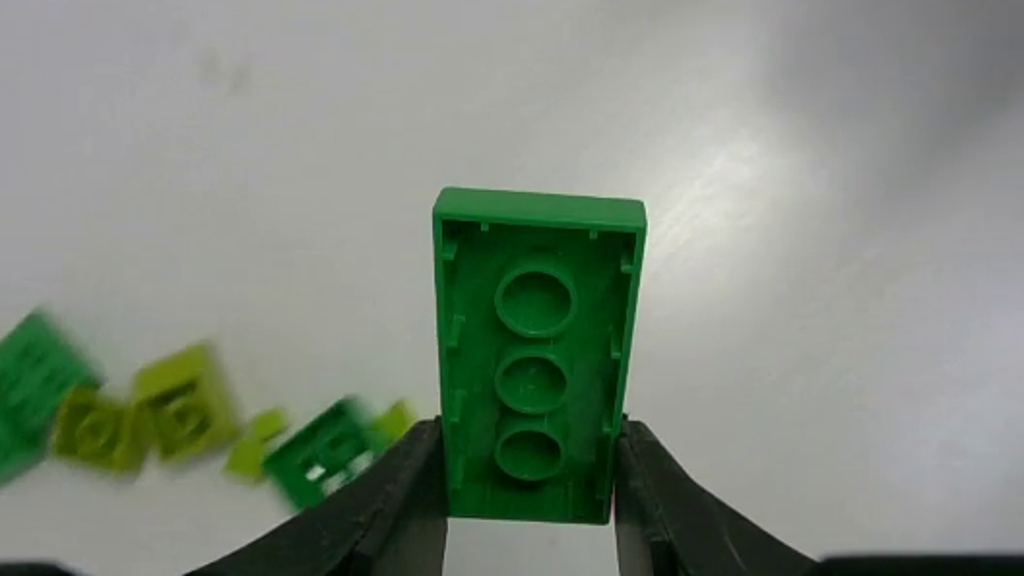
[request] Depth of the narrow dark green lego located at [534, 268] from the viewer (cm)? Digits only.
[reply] 11.7
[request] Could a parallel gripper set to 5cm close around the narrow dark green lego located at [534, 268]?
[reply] Yes.
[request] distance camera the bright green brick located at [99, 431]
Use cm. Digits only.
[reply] 33.6
